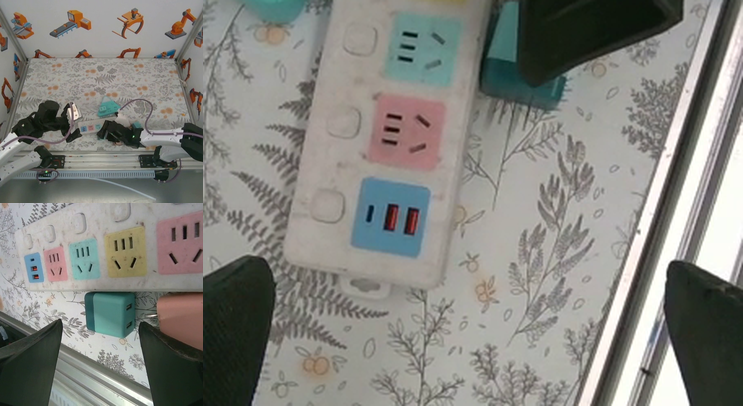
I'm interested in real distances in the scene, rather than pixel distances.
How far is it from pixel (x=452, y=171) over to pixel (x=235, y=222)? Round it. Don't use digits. five inches
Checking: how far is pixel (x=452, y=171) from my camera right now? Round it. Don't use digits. twelve inches
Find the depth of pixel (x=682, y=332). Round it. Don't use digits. five inches
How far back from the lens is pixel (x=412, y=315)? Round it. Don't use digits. thirteen inches
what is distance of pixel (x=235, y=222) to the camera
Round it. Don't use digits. thirteen inches
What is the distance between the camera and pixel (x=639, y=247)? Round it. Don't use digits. thirteen inches
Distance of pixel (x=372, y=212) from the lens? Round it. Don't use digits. twelve inches
